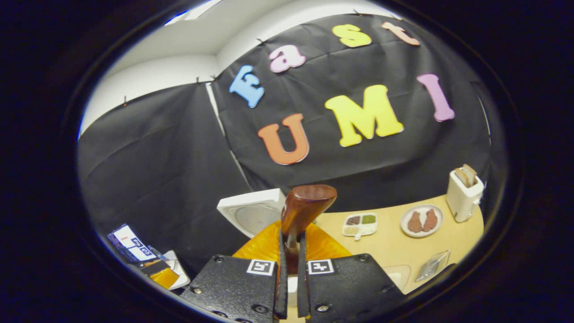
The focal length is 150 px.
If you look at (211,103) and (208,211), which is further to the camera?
(208,211)

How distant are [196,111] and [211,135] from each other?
0.290 metres

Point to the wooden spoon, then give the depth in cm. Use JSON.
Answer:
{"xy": [305, 209], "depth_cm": 7.9}

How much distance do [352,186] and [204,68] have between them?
1.930m

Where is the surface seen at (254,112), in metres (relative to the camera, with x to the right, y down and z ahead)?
(-0.212, -0.378, 0.862)

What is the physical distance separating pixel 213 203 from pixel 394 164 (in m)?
1.302

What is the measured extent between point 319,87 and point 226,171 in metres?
0.888

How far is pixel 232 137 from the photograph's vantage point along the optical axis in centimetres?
95.6

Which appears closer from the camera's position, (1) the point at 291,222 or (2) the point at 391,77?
(1) the point at 291,222

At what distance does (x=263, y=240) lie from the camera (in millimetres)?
98

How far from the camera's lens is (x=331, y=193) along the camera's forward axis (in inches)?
3.15

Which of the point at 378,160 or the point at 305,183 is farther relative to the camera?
the point at 305,183

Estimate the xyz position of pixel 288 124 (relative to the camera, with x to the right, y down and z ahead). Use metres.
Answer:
(0.001, -0.265, 0.806)

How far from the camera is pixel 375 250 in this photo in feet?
1.188

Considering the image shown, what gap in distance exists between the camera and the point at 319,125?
737 millimetres

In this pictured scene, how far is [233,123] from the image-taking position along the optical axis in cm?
93.0

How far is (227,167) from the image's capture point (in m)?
0.999

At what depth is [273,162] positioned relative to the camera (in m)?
0.917
